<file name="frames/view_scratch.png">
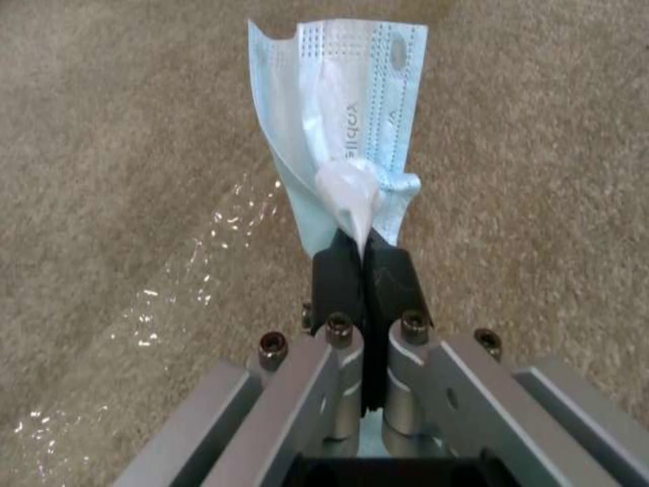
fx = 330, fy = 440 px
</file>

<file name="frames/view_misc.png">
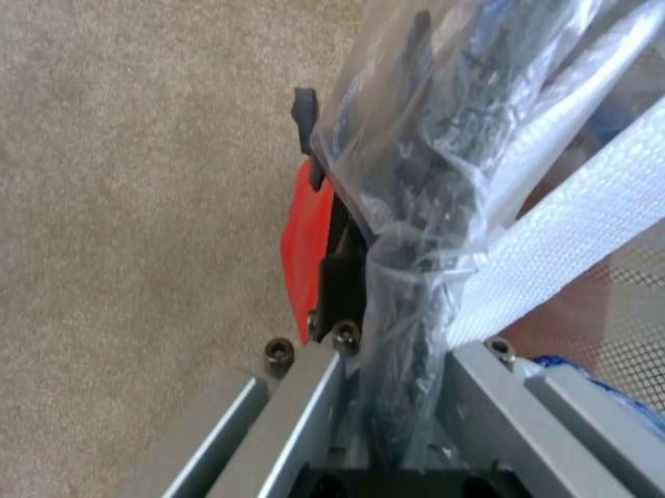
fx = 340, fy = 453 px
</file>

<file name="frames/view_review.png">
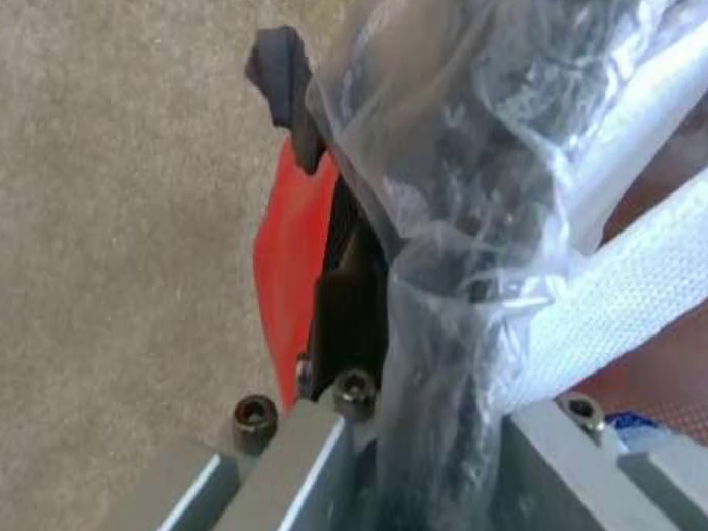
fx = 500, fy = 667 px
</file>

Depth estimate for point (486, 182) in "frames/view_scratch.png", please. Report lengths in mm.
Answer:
About 191 millimetres.
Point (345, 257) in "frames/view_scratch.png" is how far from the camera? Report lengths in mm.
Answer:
About 123 millimetres.
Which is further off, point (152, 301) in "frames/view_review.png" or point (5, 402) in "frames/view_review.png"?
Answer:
Point (152, 301) in "frames/view_review.png".
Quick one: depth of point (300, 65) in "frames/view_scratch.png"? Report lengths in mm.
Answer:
About 135 millimetres.
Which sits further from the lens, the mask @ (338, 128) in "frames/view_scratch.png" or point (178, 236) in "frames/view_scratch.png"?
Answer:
Point (178, 236) in "frames/view_scratch.png".
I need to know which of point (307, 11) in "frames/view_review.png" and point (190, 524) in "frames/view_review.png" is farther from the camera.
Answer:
Point (307, 11) in "frames/view_review.png".
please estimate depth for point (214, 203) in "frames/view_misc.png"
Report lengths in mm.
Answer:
About 402 millimetres.
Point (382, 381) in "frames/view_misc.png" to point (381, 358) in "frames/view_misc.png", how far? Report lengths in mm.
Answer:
About 5 millimetres.
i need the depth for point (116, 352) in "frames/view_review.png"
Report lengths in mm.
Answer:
About 418 millimetres.
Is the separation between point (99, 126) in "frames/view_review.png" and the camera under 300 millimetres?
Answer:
No.
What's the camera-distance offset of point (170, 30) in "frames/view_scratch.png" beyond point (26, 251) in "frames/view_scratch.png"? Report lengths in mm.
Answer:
About 108 millimetres.
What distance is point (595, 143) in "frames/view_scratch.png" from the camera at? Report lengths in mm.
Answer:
About 196 millimetres.
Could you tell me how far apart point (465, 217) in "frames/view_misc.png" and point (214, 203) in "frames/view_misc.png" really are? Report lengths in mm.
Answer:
About 366 millimetres.
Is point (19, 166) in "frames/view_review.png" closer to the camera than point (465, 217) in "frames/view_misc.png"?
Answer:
No.
